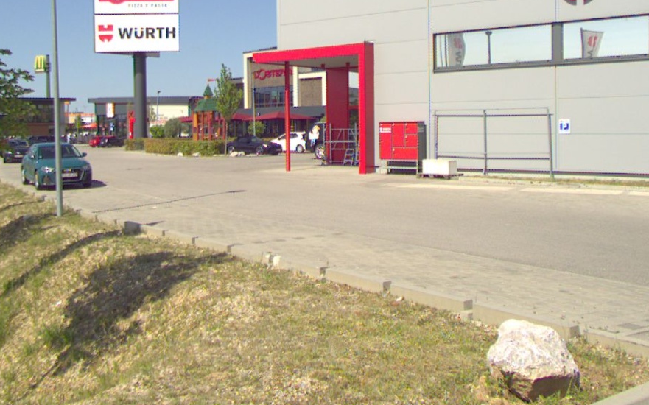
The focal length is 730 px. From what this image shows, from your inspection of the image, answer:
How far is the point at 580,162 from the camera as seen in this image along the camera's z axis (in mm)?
21839

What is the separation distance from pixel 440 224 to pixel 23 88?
7.55m

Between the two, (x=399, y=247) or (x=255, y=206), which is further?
(x=255, y=206)

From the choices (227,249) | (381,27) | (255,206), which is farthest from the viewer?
(381,27)

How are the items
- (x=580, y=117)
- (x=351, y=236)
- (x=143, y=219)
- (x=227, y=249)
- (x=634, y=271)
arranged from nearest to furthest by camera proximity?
(x=634, y=271)
(x=227, y=249)
(x=351, y=236)
(x=143, y=219)
(x=580, y=117)

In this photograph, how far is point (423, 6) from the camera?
23899 mm

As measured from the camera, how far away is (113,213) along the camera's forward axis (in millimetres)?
15631

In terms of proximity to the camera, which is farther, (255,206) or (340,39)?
(340,39)

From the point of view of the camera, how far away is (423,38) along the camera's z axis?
2404 centimetres

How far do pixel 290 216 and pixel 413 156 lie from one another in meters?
10.2

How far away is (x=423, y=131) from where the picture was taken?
2410 cm

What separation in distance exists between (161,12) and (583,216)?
59635 millimetres

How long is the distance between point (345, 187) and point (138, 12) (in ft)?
173

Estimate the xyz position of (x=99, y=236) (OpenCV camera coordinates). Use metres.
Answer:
(-4.00, 0.58, 12.75)

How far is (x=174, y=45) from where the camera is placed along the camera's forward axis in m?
67.5

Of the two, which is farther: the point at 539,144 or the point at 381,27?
the point at 381,27

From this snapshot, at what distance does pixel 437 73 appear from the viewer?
23.9 m

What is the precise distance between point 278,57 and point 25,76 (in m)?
19.9

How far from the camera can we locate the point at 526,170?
75.5 feet

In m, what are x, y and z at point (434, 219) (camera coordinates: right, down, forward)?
(1.99, 0.27, 13.79)

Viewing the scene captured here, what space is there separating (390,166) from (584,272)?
15413 millimetres

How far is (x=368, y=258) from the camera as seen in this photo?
9.95m

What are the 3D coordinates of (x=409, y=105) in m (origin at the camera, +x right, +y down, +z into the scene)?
(2.79, -3.10, 24.57)
